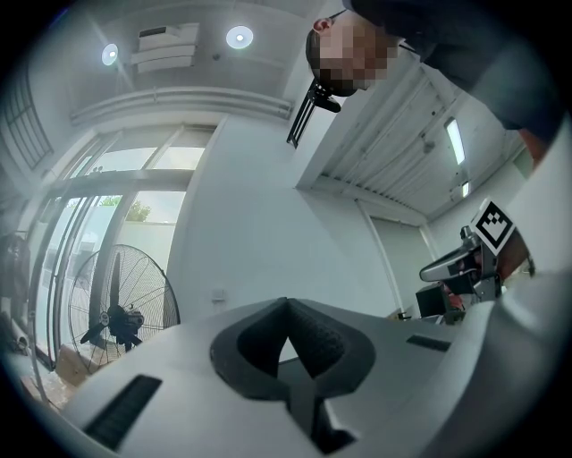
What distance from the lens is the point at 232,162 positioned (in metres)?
1.519

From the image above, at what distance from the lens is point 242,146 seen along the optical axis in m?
1.772

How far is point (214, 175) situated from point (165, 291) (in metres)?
1.192

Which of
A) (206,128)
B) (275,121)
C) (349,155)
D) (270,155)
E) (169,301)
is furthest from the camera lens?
(275,121)

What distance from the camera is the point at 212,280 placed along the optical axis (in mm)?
858

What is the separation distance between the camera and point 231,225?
1116 mm

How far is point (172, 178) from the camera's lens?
4.633ft

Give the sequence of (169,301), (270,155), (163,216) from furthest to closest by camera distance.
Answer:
(270,155), (163,216), (169,301)

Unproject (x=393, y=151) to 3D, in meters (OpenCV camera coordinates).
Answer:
(1.548, -1.123, 1.447)

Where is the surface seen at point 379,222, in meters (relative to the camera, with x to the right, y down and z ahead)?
(1.728, -0.144, 2.174)

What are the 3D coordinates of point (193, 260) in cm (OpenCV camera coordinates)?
(-67.7, 22.7, 86.9)

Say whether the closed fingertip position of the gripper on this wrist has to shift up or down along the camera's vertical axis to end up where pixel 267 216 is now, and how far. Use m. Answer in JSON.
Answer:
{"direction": "up", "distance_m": 0.182}

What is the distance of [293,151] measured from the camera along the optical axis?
2.171 m

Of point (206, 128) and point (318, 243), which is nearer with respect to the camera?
point (318, 243)

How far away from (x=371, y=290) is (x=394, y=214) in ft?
7.212

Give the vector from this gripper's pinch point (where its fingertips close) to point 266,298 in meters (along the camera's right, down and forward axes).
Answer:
(-0.145, 0.453, 0.820)

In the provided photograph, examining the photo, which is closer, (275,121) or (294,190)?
(294,190)

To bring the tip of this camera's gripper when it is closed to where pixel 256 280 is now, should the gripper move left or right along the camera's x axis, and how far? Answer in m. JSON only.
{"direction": "left", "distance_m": 0.229}

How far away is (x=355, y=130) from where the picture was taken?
1.260m

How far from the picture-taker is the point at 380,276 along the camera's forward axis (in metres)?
1.450

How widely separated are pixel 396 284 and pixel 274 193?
1.994 metres

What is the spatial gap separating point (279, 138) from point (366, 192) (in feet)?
6.316

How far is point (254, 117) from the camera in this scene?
2555 mm

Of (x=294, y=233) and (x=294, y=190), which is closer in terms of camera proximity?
(x=294, y=233)

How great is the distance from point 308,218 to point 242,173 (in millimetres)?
929

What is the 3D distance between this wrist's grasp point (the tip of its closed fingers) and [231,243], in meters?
1.033

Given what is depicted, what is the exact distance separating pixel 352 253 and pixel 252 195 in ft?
4.258
